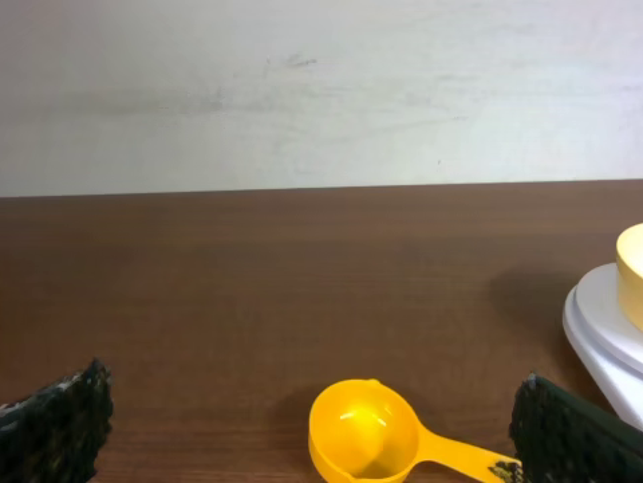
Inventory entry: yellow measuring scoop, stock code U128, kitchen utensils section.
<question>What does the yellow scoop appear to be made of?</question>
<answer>Plastic</answer>
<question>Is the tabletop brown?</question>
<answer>Yes, the tabletop is brown.</answer>
<question>Distance of the surface at x=607, y=38 from the lens? (Unit: meters) Digits only.</question>
<answer>0.524</answer>
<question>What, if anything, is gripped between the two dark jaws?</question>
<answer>Nothing; the jaws are apart</answer>
<question>Find the difference in distance from the camera, the wall at x=291, y=93 versus the scale at x=606, y=341. (Unit: meters) Digits only.</question>
<answer>0.267</answer>
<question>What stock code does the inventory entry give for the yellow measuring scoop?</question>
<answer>The stock code given is U128.</answer>
<question>If I drew a straight line from the wall at x=291, y=93 to the scale at x=606, y=341, how long would it be? (Unit: meters) Digits only.</question>
<answer>0.440</answer>
